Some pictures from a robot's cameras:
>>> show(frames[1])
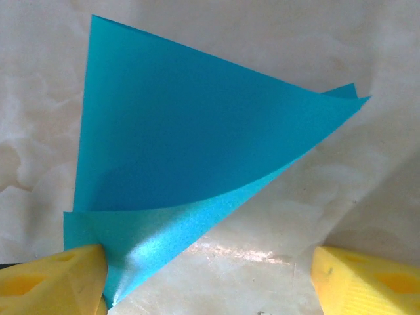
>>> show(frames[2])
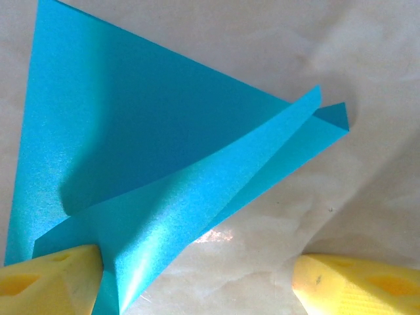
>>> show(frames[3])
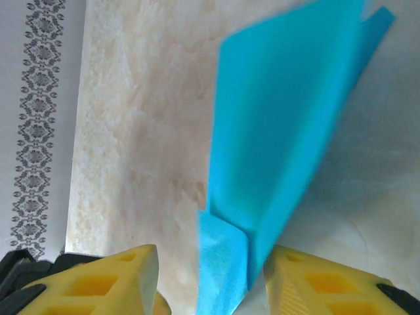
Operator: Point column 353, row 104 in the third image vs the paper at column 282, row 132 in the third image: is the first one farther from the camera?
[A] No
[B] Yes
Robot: A
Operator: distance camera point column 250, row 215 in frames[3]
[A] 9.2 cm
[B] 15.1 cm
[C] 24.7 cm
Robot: B
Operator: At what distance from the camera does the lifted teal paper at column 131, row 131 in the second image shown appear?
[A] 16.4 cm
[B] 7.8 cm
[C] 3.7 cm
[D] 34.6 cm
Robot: B
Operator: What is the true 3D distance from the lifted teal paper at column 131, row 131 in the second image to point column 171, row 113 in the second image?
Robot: 1.4 cm
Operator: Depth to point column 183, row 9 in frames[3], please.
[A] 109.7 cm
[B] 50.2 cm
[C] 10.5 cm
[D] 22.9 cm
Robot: D
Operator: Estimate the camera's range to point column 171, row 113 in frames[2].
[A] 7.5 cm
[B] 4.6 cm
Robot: A
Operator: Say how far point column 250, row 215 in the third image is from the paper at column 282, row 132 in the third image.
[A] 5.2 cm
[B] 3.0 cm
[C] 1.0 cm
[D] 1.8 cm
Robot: A
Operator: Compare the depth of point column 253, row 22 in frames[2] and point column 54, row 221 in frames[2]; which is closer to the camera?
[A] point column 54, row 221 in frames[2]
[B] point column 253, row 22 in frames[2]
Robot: B
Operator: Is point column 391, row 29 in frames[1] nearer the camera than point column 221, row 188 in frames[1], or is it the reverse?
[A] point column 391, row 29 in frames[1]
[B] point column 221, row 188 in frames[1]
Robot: A
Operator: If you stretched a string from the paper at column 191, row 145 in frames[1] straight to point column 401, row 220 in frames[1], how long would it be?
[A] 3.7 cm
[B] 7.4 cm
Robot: B
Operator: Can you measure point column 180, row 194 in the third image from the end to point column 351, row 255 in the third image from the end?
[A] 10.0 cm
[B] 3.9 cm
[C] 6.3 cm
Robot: C
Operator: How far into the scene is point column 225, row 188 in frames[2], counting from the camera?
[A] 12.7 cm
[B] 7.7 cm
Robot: B
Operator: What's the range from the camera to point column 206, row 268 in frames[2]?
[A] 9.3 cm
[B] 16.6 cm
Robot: A
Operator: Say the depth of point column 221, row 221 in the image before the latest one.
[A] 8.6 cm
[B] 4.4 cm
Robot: A
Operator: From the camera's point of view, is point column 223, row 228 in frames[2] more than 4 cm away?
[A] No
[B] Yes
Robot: B
